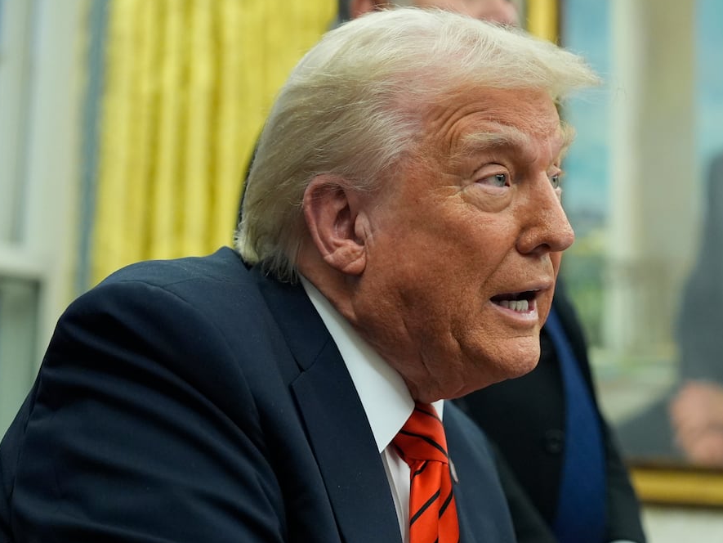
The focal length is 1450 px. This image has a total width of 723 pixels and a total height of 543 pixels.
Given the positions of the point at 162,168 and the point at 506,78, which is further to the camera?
the point at 162,168

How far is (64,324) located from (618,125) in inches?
148

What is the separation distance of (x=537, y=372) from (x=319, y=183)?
2.99 feet

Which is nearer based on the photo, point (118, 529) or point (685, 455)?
point (118, 529)

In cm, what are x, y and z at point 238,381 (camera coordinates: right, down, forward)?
(-13, 12, 156)

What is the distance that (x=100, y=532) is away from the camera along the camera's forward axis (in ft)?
4.59

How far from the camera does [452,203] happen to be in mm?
1828

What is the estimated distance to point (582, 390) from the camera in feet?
8.77

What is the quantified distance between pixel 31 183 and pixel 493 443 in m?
2.32

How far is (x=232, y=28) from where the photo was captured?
425cm

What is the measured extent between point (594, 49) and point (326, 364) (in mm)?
3595

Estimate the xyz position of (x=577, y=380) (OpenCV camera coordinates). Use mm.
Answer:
(400, 202, 2669)

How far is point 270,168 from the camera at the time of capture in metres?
1.94

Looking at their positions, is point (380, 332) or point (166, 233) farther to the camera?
point (166, 233)

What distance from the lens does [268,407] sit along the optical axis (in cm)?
159

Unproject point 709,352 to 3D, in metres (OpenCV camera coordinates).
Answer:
(1.20, 0.28, 4.92)

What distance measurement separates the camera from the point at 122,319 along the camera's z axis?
5.13ft

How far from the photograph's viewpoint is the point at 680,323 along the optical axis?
4944mm

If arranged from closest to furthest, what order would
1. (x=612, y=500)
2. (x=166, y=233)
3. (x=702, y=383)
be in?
(x=612, y=500) < (x=166, y=233) < (x=702, y=383)

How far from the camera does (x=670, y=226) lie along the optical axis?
502 centimetres

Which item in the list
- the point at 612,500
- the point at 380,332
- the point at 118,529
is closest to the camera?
the point at 118,529

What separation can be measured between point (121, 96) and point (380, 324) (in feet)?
8.33
